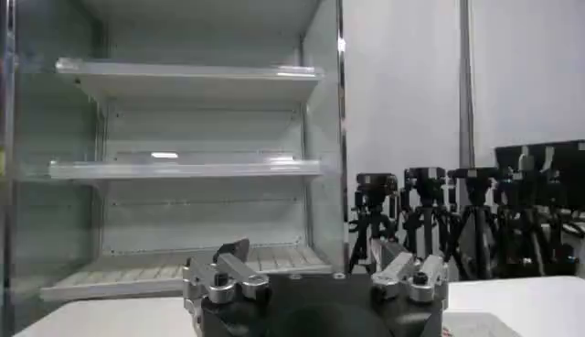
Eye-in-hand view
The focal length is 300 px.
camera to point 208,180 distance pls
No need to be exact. 138 centimetres
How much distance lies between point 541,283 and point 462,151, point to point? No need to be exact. 136 centimetres
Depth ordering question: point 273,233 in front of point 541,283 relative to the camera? no
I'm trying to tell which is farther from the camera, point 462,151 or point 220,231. point 462,151
